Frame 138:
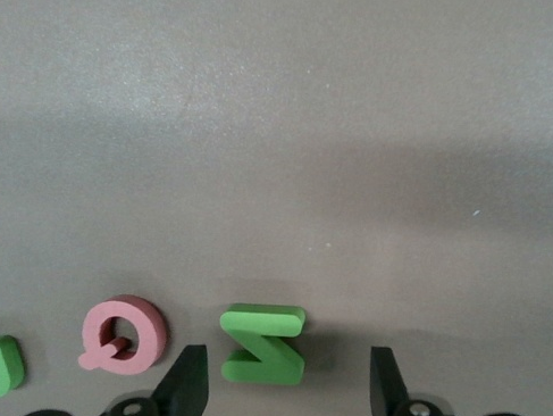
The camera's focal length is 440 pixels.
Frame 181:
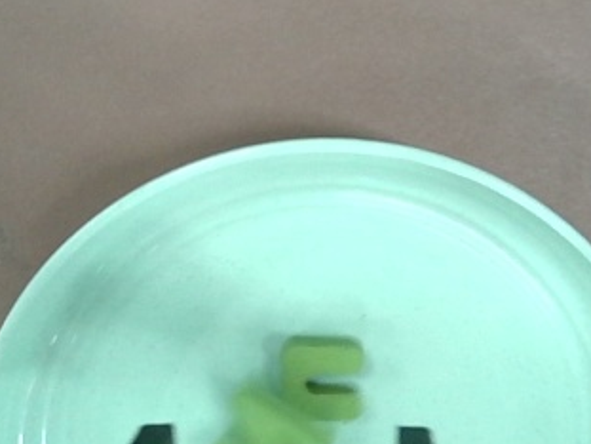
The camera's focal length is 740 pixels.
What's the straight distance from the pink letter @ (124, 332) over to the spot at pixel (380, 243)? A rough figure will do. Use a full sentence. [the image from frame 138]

The distance from the pink letter @ (124, 332) to the spot at pixel (380, 243) is 11 cm.

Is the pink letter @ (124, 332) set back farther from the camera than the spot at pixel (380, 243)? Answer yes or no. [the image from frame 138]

yes

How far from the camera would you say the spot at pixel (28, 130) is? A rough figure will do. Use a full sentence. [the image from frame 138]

The spot at pixel (28, 130) is at a depth of 18 cm.

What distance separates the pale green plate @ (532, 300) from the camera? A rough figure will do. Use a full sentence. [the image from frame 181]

In camera coordinates, the pale green plate @ (532, 300) has a depth of 20 cm.

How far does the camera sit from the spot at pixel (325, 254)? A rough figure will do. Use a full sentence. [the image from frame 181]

The z-distance from the camera to the spot at pixel (325, 254) is 20 cm.

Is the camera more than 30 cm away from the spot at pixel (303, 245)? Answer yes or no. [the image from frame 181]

no

